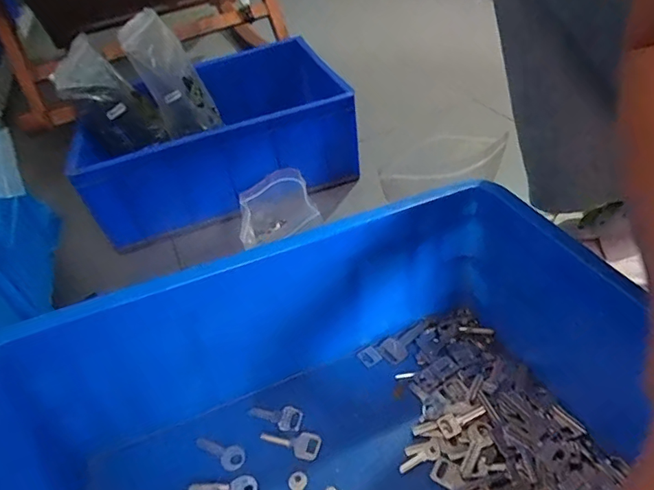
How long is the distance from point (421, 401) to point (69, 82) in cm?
62.8

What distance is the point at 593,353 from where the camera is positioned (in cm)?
43.1

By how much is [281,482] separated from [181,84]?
23.88 inches

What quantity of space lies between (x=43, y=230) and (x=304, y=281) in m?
0.41

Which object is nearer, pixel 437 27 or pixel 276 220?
pixel 276 220

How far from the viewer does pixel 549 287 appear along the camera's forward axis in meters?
0.45

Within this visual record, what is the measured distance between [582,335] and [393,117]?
1.54m

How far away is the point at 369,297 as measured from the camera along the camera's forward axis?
45.3cm

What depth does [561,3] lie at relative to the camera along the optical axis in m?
0.36

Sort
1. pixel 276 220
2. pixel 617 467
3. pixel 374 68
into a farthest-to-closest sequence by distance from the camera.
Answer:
pixel 374 68 → pixel 276 220 → pixel 617 467

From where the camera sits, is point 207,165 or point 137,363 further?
point 207,165

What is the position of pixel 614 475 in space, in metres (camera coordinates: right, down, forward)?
(0.220, 0.177, 0.366)

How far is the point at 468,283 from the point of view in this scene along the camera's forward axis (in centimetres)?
49.1

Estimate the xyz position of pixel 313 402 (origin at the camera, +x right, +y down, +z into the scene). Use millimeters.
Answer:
(-12, 146, 442)

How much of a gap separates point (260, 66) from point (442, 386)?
24.57 inches

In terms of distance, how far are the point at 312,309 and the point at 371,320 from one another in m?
0.07

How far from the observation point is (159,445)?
41.1cm

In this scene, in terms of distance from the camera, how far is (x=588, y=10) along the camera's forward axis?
1.146 ft

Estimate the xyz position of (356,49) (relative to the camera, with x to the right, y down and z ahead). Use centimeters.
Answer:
(10.6, -69.5, 169.2)

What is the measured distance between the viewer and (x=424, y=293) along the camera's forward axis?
1.578 feet

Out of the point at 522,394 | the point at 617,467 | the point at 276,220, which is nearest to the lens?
the point at 617,467

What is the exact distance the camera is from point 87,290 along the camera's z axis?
2.076ft

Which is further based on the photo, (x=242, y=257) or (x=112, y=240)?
(x=112, y=240)
